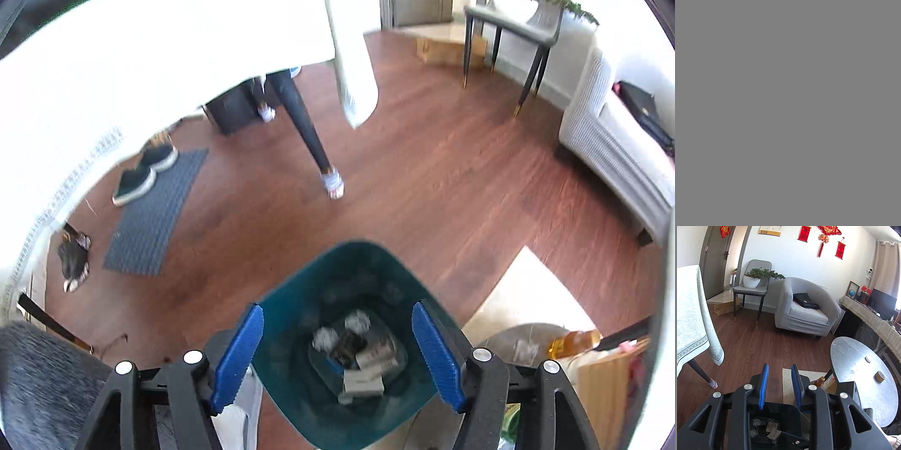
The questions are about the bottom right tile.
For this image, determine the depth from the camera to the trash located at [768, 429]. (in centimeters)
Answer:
Close to 42.4 centimeters.
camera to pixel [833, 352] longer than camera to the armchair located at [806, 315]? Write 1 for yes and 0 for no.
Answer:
0
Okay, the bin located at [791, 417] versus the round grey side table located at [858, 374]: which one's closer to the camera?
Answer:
The round grey side table is nearer.
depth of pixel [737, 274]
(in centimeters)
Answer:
The camera is 127.0 centimeters from pixel [737, 274].
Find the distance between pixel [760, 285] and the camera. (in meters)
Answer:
1.307 meters from the camera.
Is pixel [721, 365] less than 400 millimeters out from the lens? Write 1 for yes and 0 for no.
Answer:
0
